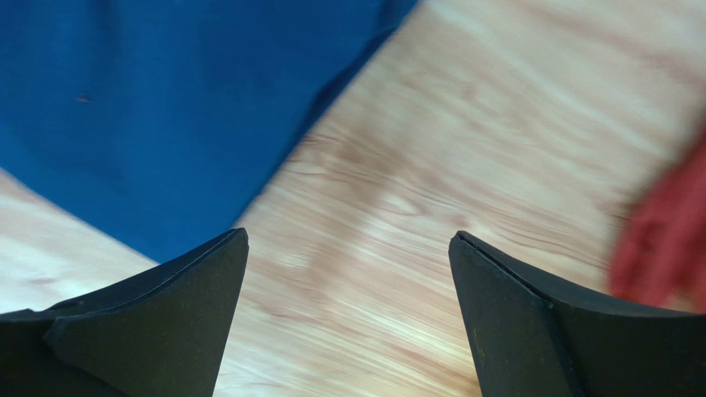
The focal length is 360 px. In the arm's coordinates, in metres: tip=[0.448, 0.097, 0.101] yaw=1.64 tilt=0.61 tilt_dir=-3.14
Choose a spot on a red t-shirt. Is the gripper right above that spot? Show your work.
Red t-shirt: at (663, 239)
Spot straight below the gripper: (343, 188)
Gap right in the image: about 0.206 m
Gap up in the image: about -0.034 m
Image right, in the arm's axes = (cos(yaw), sin(yaw)) = (cos(1.64), sin(1.64)) = (-0.069, 0.998)
Image up, in the arm's axes = (-sin(yaw), cos(yaw)) = (-0.998, -0.069)
Move = gap right * image right + gap up * image up = 0.206 * (-0.069, 0.998) + (-0.034) * (-0.998, -0.069) = (0.020, 0.208) m
Goal = tip + move = (0.448, 0.097) + (0.020, 0.208) = (0.468, 0.305) m
Distance to move = sqrt(0.020^2 + 0.208^2) = 0.209 m
Lined up (within 0.02 m)? 0.209 >= 0.02, so no
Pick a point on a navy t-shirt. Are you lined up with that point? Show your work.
Navy t-shirt: at (166, 107)
Spot straight below the gripper: (343, 188)
Gap right in the image: about -0.105 m
Gap up in the image: about 0.053 m
Image right, in the arm's axes = (cos(yaw), sin(yaw)) = (cos(1.64), sin(1.64)) = (-0.069, 0.998)
Image up, in the arm's axes = (-sin(yaw), cos(yaw)) = (-0.998, -0.069)
Move = gap right * image right + gap up * image up = -0.105 * (-0.069, 0.998) + 0.053 * (-0.998, -0.069) = (-0.046, -0.108) m
Goal = tip + move = (0.448, 0.097) + (-0.046, -0.108) = (0.402, -0.011) m
Distance to move = sqrt((-0.046)^2 + (-0.108)^2) = 0.117 m
Lined up (within 0.02 m)? 0.117 >= 0.02, so no
